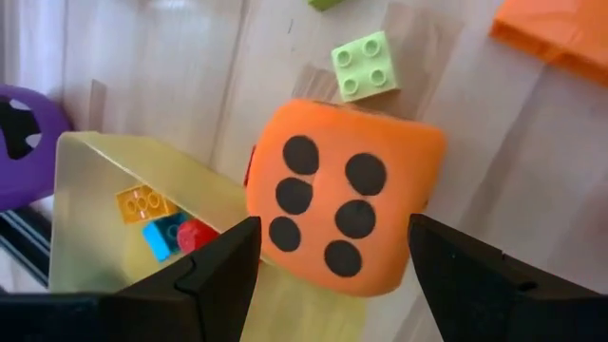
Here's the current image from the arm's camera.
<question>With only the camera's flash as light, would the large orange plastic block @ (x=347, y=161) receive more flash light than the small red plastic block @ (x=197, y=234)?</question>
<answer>Yes</answer>
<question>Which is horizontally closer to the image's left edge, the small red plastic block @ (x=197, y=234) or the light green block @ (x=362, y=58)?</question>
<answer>The small red plastic block</answer>
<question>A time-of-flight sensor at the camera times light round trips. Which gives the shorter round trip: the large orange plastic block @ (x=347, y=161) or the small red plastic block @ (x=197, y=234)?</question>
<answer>The large orange plastic block</answer>
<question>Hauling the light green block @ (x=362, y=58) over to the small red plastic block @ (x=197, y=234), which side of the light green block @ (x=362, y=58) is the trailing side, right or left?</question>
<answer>Right</answer>
